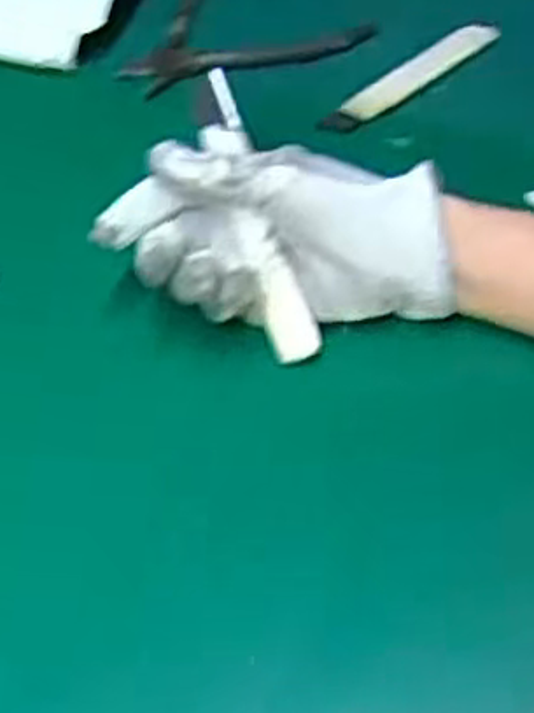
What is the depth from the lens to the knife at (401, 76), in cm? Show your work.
Opposite edges: (329, 130), (492, 26)
True span across the line of sight ≈ 10.8 cm
Apparent span = √((492 − 329)² + (130 − 26)²) = 193 px
Focal length ≈ 1160 px
Depth = focal length × true span / apparent span = 1160 × 10.8 / 193 = 64.9 cm
